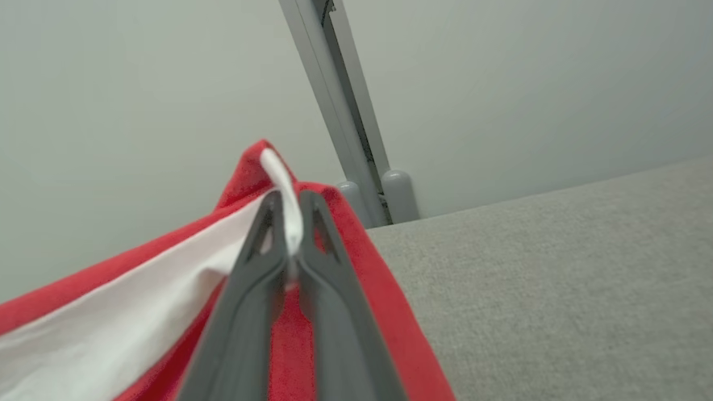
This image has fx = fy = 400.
range to the vertical post @ (331, 73)	51.0 centimetres
farther item, the spot at (364, 211) vs the spot at (421, 119)	The spot at (364, 211)
dist the spot at (406, 204) to the vertical post @ (331, 73)	21.6 centimetres
distance the spot at (421, 119) to the spot at (361, 26)	14.3 centimetres
the spot at (406, 204) depth estimate	59.3 centimetres
